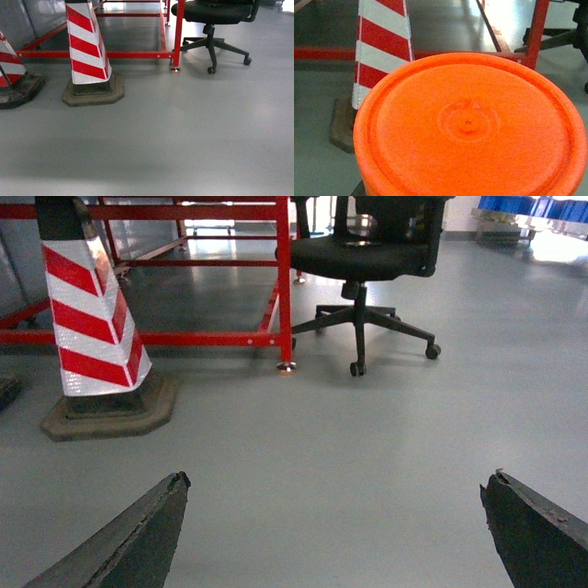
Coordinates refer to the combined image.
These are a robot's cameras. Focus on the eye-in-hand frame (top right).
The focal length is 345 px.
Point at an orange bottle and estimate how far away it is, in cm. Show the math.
Location: (472, 175)
Opposite edges: (363, 182), (580, 182)
Size in the image = 580 - 363 = 217 px
Physical size ≈ 4.0 cm
Depth = focal length · physical size / size in the image = 345 · 4.0 / 217 = 6.4 cm
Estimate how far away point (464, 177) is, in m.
0.06
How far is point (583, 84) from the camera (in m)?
1.49
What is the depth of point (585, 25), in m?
1.56
